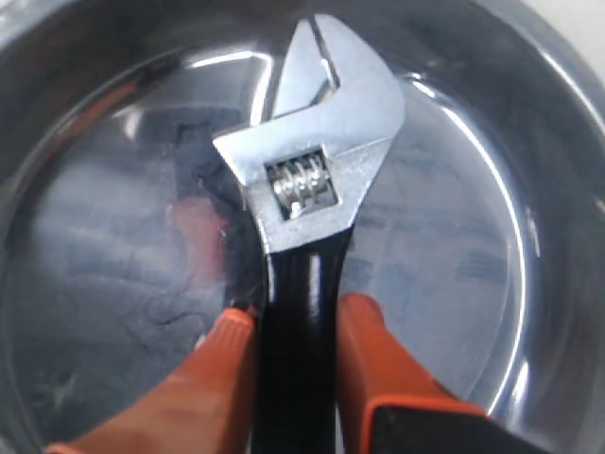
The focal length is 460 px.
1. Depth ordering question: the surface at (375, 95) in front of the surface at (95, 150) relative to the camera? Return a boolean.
True
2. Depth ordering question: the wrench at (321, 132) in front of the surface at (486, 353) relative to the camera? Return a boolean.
True
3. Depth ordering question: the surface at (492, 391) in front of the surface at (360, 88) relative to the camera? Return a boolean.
False
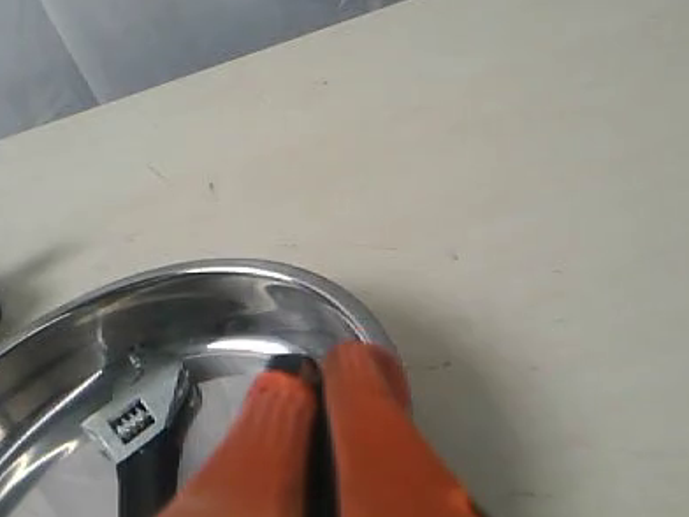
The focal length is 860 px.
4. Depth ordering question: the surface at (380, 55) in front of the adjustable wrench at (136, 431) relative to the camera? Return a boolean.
False
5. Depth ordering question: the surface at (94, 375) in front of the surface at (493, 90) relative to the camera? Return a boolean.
True
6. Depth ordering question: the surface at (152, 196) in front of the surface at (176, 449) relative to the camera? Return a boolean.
False
